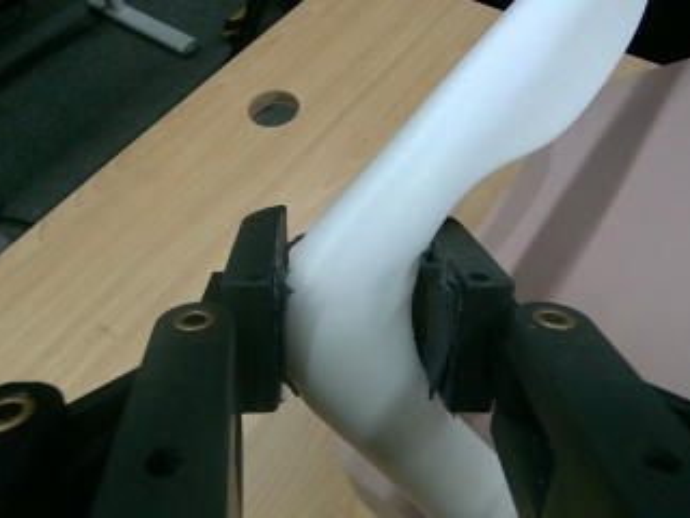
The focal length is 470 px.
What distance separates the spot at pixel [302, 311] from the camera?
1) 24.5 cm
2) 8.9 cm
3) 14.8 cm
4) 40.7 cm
2) 8.9 cm
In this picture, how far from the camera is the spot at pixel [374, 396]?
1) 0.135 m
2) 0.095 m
2) 0.095 m
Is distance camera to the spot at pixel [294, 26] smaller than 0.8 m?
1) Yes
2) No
1) Yes
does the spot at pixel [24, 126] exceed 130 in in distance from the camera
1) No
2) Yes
1) No
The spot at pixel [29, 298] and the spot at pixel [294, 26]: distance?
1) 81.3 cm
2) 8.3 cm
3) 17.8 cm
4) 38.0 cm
4) 38.0 cm
